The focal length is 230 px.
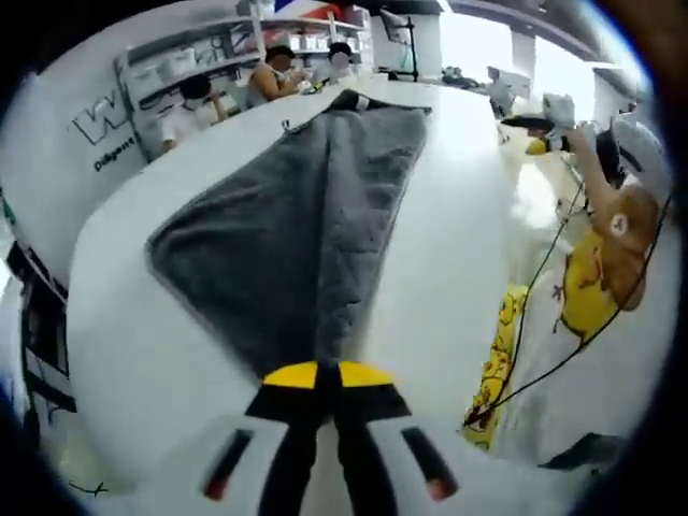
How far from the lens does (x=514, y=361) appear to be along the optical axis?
27.9cm

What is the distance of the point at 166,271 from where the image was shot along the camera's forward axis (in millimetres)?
202

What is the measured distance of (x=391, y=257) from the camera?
0.593 feet

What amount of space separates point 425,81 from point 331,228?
12.503 feet

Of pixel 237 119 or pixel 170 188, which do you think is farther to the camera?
pixel 237 119

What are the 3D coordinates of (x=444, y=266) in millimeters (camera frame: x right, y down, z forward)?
(85, 7, 170)

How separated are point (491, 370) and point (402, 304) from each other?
0.311 meters

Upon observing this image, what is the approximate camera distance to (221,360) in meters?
0.134

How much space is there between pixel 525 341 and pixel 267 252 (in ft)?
1.407

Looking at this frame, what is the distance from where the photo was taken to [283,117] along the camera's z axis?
25.97 inches

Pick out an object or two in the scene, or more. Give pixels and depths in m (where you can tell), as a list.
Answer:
- dark grey towel (305, 227): 0.191 m
- white table (450, 246): 0.183 m
- hanging cable (520, 335)

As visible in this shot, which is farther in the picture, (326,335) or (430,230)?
(430,230)

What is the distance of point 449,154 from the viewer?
31.5 cm

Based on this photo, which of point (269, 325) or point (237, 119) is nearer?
point (269, 325)

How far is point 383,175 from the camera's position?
24.9 cm

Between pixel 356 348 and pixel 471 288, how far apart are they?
100mm

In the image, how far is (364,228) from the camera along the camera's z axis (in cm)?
18.6

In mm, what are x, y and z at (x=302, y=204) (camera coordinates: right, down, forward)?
(-37, -52, 214)
